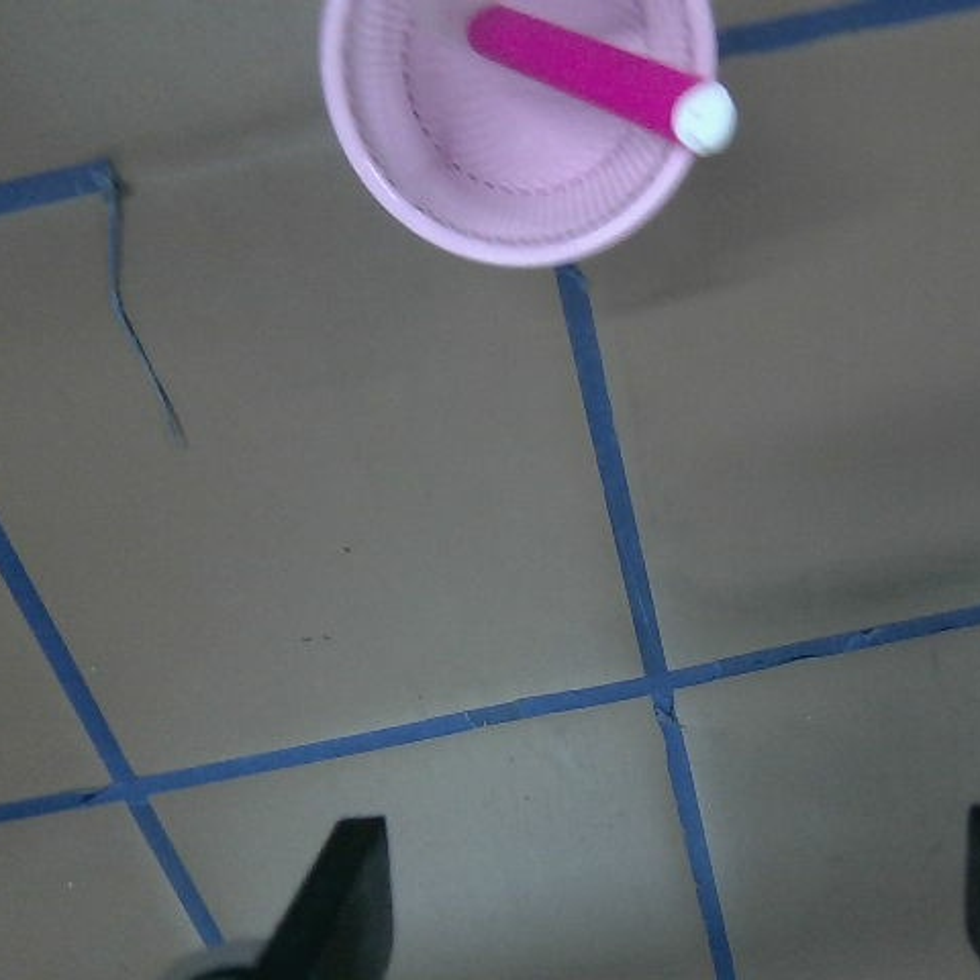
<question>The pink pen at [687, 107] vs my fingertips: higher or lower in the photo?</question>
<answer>higher</answer>
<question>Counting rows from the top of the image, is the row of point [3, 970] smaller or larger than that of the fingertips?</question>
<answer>larger</answer>
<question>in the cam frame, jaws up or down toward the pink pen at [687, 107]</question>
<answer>up</answer>
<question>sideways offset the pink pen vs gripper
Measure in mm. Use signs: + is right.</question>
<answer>7</answer>
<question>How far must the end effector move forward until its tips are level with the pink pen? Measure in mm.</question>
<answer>67</answer>
